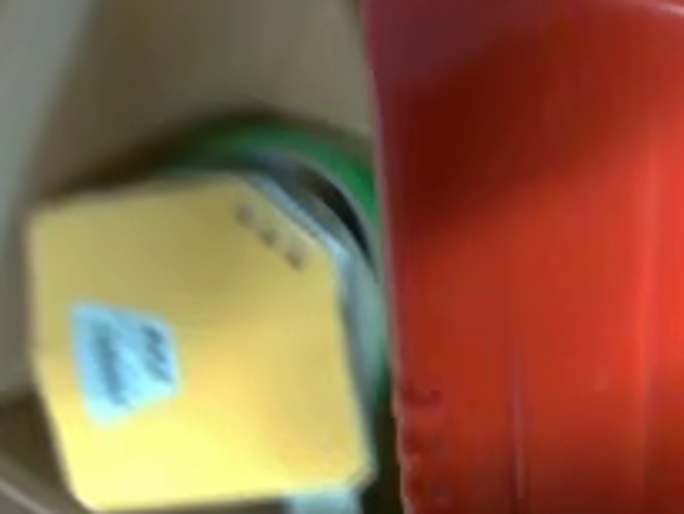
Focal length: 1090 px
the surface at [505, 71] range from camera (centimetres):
6.6
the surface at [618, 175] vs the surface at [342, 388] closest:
surface at [618, 175]
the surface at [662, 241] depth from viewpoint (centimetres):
6.6
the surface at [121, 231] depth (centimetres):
28.6
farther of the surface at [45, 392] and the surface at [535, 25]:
surface at [45, 392]
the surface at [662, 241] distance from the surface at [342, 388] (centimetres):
20.2
